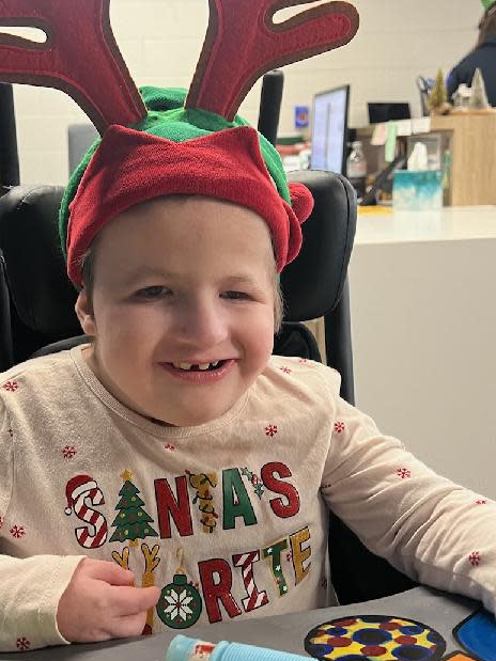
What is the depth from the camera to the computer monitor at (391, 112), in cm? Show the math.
Opposite edges: (367, 114), (411, 111)
Physical size across the view ≈ 27.7 cm
Size in pixels = √((411 − 367)² + (114 − 111)²) = 44 px
Focal length ≈ 810 px
Depth = focal length × physical size / size in pixels = 810 × 27.7 / 44 = 509.9 cm
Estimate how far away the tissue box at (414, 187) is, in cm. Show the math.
Opposite edges: (391, 190), (443, 190)
Physical size across the view ≈ 15.5 cm
Size in pixels = 443 − 391 = 52 px
Depth = focal length × physical size / size in pixels = 810 × 15.5 / 52 = 241.4 cm
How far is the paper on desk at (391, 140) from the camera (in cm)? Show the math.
Opposite edges: (392, 122), (389, 162)
Physical size across the view ≈ 14.3 cm
Size in pixels = √((392 − 389)² + (162 − 122)²) = 40 px
Depth = focal length × physical size / size in pixels = 810 × 14.3 / 40 = 289.6 cm
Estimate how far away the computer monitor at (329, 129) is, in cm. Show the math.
Opposite edges: (333, 88), (329, 172)
Physical size across the view ≈ 31.3 cm
Size in pixels = √((333 − 329)² + (172 − 88)²) = 84 px
Depth = focal length × physical size / size in pixels = 810 × 31.3 / 84 = 301.8 cm
